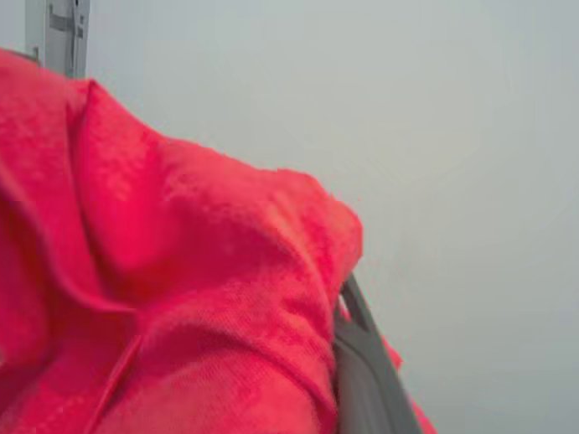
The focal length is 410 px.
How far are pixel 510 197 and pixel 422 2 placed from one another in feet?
0.829

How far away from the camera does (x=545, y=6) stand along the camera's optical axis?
1.371 feet

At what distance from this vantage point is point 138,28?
642 millimetres

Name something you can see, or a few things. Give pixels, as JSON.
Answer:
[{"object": "cloth", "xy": [127, 285]}]

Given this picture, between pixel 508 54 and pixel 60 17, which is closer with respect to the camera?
pixel 508 54

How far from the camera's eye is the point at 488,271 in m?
0.531

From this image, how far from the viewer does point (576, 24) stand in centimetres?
41.2

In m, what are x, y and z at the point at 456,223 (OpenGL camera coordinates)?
(0.220, -0.009, -0.531)

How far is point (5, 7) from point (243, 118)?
0.330m

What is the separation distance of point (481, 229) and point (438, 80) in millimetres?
195

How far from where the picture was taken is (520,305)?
0.526 m

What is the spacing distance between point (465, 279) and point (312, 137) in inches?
11.33

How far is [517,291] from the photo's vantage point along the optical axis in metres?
0.523

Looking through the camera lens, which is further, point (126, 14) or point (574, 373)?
point (126, 14)

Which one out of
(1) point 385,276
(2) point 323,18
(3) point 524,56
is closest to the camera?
(3) point 524,56

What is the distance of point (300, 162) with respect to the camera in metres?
0.596

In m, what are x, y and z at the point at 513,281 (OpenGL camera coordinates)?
(0.294, -0.084, -0.522)

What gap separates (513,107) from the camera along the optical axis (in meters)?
0.462
